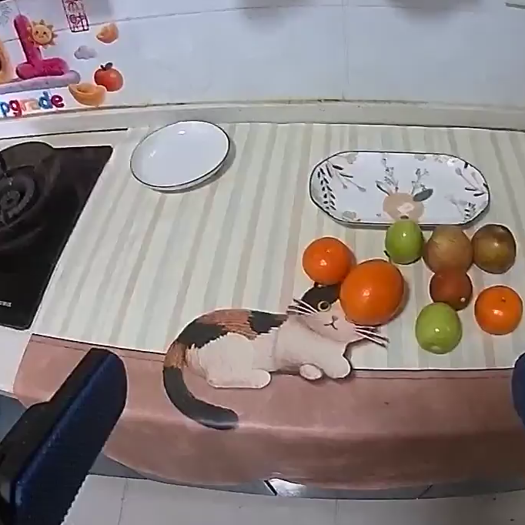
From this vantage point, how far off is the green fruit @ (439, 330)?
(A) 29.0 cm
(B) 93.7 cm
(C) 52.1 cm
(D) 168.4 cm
(C) 52.1 cm
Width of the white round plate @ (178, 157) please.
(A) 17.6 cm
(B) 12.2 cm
(A) 17.6 cm
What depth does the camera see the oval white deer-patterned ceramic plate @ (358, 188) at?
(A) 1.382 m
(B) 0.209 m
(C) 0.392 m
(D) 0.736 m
(D) 0.736 m
